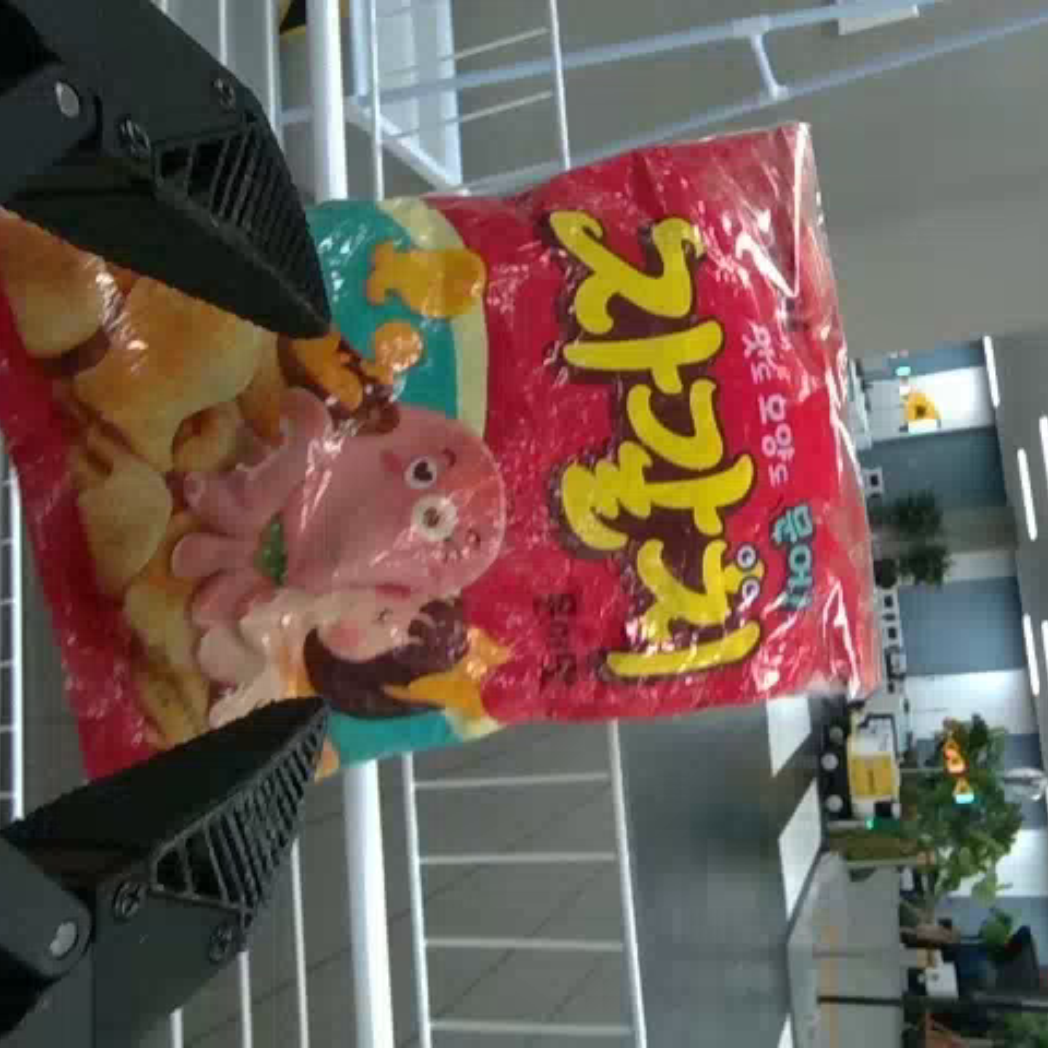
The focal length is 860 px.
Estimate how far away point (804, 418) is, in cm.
24.2
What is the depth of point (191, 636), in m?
0.195
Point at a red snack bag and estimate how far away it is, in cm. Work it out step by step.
Location: (551, 485)
Opposite edges: (26, 504), (842, 413)
Size in the image = sqrt((842 - 26)^2 + (504 - 413)^2) = 821 px
Actual size ≈ 21.3 cm
Distance from the camera = focal length * actual size / size in the image = 860 * 21.3 / 821 = 22.3 cm
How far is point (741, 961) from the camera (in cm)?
440.4
